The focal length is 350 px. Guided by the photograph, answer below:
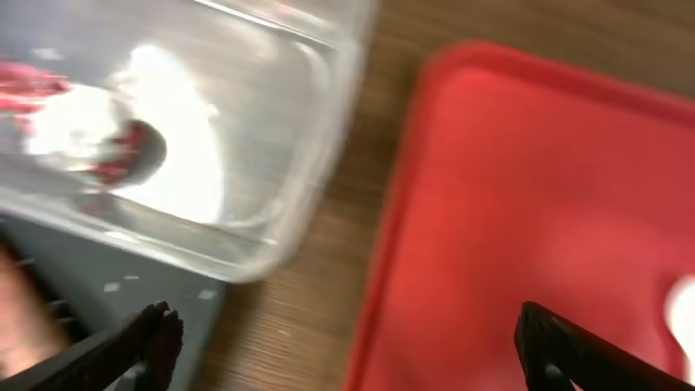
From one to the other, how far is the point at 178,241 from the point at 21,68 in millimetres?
157

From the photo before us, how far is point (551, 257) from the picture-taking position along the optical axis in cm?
26.8

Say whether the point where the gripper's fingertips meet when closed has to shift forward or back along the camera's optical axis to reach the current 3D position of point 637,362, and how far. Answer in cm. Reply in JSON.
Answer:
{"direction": "back", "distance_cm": 3.2}

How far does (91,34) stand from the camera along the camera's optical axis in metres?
0.264

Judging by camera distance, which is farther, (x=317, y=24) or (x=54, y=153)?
(x=317, y=24)

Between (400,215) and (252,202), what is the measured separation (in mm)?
108

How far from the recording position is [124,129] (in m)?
0.225

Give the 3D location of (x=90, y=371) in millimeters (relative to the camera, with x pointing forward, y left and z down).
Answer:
(65, 48, 33)

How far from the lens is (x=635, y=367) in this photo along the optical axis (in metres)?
0.060

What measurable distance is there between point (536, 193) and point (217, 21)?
281 millimetres

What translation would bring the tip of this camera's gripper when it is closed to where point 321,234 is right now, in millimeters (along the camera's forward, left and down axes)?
(167, 18, -6)

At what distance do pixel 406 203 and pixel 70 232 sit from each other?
0.242 metres

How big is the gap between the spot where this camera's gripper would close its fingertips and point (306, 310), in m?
0.170

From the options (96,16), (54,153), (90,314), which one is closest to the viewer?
(54,153)

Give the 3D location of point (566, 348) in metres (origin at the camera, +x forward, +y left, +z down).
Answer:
(0.073, -0.046, 0.032)

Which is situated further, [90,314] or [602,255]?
[602,255]

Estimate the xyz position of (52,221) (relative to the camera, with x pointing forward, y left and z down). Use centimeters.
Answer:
(24.7, 20.9, 1.7)

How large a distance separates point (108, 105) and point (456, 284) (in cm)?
26.2

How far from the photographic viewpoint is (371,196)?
0.268m

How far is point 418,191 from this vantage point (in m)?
0.268

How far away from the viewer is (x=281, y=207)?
0.256 m

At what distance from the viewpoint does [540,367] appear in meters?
0.084

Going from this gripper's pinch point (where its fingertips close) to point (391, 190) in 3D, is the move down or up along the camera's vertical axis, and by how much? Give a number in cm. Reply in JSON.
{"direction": "up", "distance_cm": 3.8}

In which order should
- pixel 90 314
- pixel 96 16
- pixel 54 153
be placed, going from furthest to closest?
pixel 96 16 → pixel 90 314 → pixel 54 153

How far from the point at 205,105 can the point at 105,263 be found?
0.436ft

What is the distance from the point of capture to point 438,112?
0.904 ft

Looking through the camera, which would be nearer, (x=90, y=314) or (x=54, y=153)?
(x=54, y=153)
